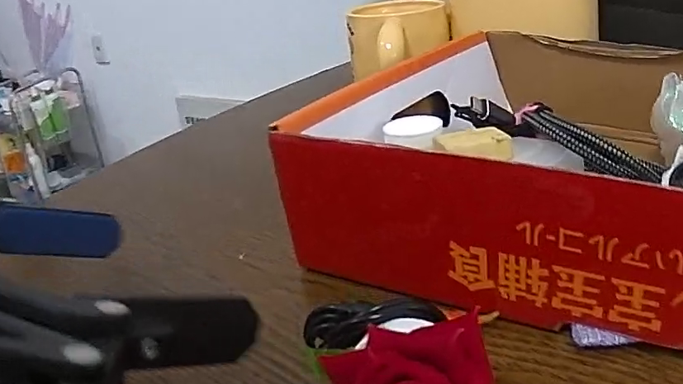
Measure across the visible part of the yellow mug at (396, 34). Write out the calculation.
Physical size ≈ 9.1 cm
Edge pixels: (350, 44), (448, 24)
Size in pixels = √((448 - 350)² + (44 - 24)²) = 100 px
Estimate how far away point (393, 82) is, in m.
0.327
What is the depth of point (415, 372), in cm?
14.2
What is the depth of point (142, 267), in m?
0.318
